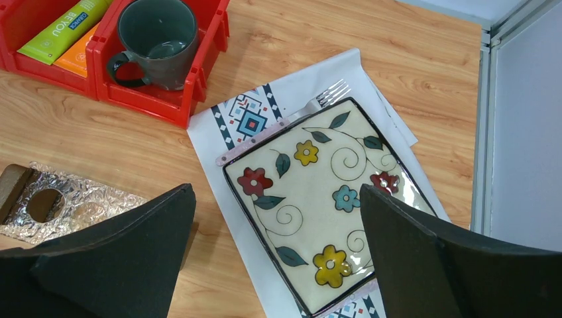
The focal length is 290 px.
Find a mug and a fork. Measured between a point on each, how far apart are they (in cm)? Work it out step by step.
Mug: pixel (157, 24), depth ≈ 36.4 cm
Fork: pixel (336, 92), depth ≈ 41.4 cm
Offset in the image plane ≈ 25.2 cm
Depth offset = 41.4 − 36.4 = 5.0 cm
Straight-line distance = √(offset in the image plane² + depth offset²) = √(25.2² + 5.0²) = 25.7 cm
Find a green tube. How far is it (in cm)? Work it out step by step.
Position in the image: (52, 42)
Edges: (59, 18), (77, 40)
Size in the image = √((77 − 59)² + (40 − 18)²) = 28 px
True size ≈ 3.7 cm
Distance from the camera = focal length × true size ÷ size in the image = 290 × 3.7 ÷ 28 = 38.3 cm
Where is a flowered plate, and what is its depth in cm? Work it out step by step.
Position in the image: (295, 179)
Edges: (264, 246), (398, 158)
Size in the image = √((398 − 264)² + (246 − 158)²) = 160 px
True size ≈ 21.3 cm
Distance from the camera = focal length × true size ÷ size in the image = 290 × 21.3 ÷ 160 = 38.6 cm
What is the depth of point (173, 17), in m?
0.357
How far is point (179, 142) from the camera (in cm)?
38.9
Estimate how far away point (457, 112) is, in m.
0.443
